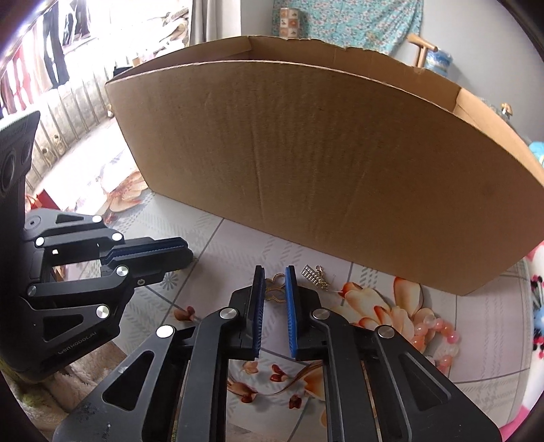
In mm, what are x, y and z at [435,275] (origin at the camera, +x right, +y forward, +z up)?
(91, 93, -30)

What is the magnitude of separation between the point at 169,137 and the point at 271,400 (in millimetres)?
137

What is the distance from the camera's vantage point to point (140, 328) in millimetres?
90

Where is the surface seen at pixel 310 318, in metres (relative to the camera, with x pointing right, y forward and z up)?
(0.012, 0.071, -0.035)

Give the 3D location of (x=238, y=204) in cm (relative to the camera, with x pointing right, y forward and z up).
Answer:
(-2.2, 11.4, 1.1)

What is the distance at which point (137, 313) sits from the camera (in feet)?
0.310

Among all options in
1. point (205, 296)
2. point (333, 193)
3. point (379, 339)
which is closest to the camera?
point (379, 339)

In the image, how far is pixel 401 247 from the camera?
8.7 cm

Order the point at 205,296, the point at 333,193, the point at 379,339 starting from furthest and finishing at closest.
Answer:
the point at 205,296, the point at 333,193, the point at 379,339

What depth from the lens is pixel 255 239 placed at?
125mm

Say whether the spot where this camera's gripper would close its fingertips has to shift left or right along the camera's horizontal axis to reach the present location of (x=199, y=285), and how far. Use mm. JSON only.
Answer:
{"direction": "left", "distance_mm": 45}

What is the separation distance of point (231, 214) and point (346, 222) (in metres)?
0.068

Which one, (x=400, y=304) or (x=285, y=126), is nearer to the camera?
(x=285, y=126)

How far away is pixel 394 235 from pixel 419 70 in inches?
8.68

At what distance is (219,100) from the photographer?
0.063 m

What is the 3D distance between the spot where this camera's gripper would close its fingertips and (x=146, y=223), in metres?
0.104

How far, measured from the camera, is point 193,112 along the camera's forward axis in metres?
0.071

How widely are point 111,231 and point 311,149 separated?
11.4cm

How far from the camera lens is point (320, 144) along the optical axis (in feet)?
0.209

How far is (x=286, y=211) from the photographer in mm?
102

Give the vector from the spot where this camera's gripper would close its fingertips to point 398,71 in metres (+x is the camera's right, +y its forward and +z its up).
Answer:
(0.137, 0.032, 0.210)

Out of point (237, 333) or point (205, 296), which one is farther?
point (205, 296)

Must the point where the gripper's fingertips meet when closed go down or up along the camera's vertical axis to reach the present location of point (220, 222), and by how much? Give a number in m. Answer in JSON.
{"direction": "up", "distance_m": 0.038}

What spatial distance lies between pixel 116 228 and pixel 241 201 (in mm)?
108

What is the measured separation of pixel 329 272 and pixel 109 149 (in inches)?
11.22

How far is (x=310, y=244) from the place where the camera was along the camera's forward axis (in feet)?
0.386
